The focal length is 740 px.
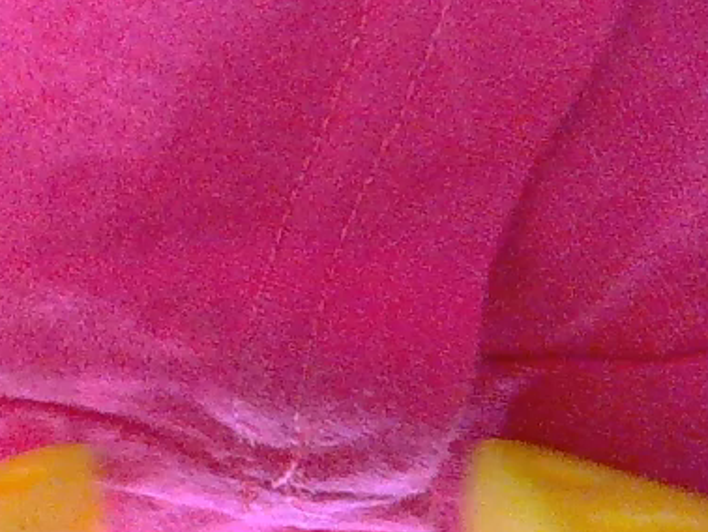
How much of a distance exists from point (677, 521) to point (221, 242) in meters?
0.055

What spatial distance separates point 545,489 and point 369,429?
2.3cm

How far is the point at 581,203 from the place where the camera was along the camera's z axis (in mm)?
84

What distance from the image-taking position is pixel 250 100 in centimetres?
8.0

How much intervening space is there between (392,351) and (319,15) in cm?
4.0

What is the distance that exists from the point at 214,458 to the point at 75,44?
0.056 meters

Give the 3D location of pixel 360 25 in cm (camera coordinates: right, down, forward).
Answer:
(0.1, -2.5, 7.6)

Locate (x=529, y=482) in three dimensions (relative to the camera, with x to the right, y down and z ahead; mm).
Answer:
(18, 22, 81)

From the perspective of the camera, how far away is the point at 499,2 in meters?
0.074

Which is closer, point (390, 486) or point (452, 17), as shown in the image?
point (452, 17)

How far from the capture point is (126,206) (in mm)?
86

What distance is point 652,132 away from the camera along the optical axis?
8.0 centimetres

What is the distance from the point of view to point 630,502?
0.254 ft

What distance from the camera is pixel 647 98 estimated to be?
0.078 meters

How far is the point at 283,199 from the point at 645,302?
0.042 metres

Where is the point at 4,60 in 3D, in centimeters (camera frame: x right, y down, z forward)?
(-4.0, -2.3, 7.8)

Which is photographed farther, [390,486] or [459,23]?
[390,486]

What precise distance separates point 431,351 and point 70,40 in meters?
0.055

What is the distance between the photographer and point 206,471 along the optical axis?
0.100 meters

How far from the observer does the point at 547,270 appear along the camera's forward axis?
0.087 meters
